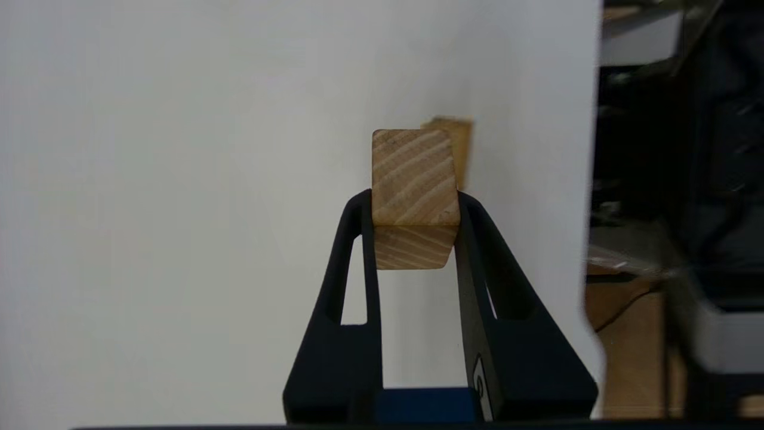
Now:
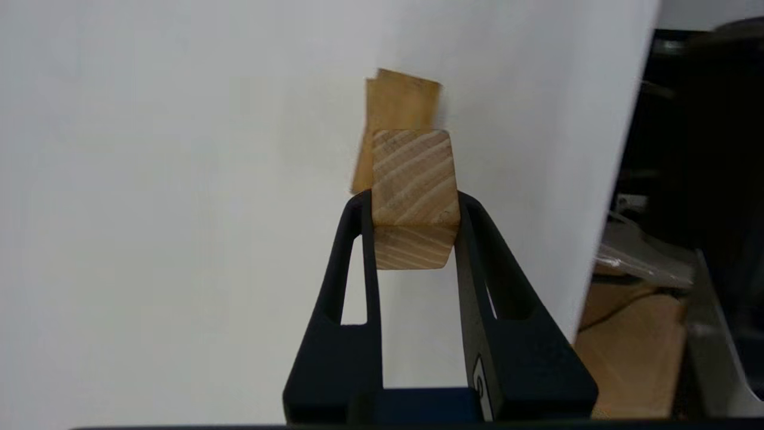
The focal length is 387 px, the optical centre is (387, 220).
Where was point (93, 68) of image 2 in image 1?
[236, 137]
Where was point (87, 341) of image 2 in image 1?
[218, 338]
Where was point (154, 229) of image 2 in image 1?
[273, 244]
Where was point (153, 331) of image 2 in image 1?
[270, 324]
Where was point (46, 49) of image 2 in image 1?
[206, 129]
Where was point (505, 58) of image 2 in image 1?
[506, 107]
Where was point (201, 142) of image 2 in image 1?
[308, 179]
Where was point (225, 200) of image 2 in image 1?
[325, 218]
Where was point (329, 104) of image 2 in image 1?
hidden
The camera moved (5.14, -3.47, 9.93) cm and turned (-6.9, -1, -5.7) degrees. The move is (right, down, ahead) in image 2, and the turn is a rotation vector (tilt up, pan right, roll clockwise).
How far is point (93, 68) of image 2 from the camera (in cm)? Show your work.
In image 1: (236, 137)
Lens distortion: small
Corrected for the turn = (236, 137) rotated by (6.9, 1, 5.7) degrees = (250, 73)
Shift in x = 250 - 93 = 157 px
Pixels from centre = 250 - 387 = -137 px
Depth = (focal length * move right - pixels from centre * move ahead) / shift = (387 * 5.14 - (-137) * 9.93) / 157 = (1989.18 - (-1360.41)) / 157 = 3349.59 / 157 = 21.3 cm
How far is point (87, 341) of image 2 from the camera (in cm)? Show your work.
In image 1: (218, 338)
Lens distortion: small
Corrected for the turn = (218, 338) rotated by (6.9, 1, 5.7) degrees = (222, 272)
Shift in x = 222 - 87 = 135 px
Pixels from centre = 222 - 387 = -165 px
Depth = (focal length * move right - pixels from centre * move ahead) / shift = (387 * 5.14 - (-165) * 9.93) / 135 = (1989.18 - (-1638.45)) / 135 = 3627.63 / 135 = 26.9 cm
